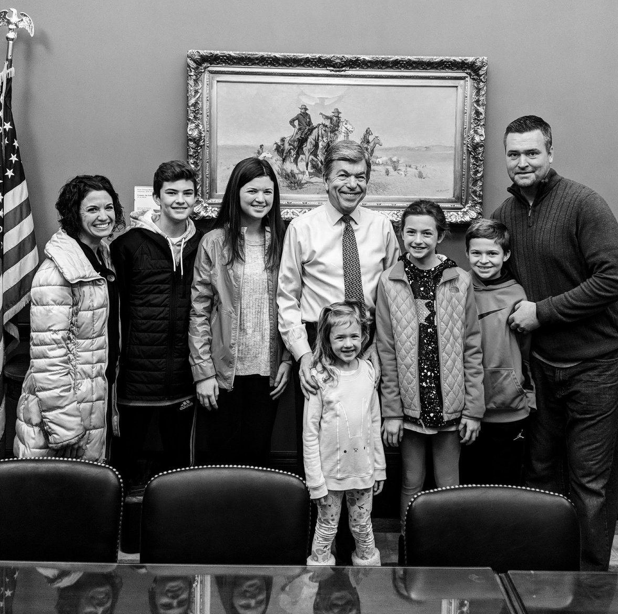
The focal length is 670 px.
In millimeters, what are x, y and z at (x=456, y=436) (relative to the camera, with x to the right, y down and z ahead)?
(578, 507, 2630)

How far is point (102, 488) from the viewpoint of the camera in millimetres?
1655

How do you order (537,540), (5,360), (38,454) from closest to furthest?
(537,540) → (38,454) → (5,360)

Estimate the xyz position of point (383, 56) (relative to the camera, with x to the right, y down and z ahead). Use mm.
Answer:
(375, -1267, 3391)

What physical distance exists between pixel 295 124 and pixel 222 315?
4.20 ft

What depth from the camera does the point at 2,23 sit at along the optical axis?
3.23 meters

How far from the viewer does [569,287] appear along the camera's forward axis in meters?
2.65

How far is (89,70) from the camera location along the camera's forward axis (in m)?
3.41

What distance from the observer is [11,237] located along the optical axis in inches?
128

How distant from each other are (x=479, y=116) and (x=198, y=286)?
1743mm

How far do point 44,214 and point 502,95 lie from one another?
8.01ft

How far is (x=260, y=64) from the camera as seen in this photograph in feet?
11.1

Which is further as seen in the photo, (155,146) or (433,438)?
(155,146)

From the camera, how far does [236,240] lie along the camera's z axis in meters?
2.68

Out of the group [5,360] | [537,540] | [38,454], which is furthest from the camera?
[5,360]

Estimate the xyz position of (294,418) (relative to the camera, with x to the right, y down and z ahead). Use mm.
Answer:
(-80, 602, 3626)

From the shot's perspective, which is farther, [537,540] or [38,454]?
[38,454]

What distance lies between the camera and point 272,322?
107 inches

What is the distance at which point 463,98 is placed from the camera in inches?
135

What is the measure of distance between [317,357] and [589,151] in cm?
200

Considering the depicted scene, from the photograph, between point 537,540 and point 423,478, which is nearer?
point 537,540

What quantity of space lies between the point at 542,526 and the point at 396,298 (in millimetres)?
1136

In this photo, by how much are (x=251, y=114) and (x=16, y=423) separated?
187 centimetres
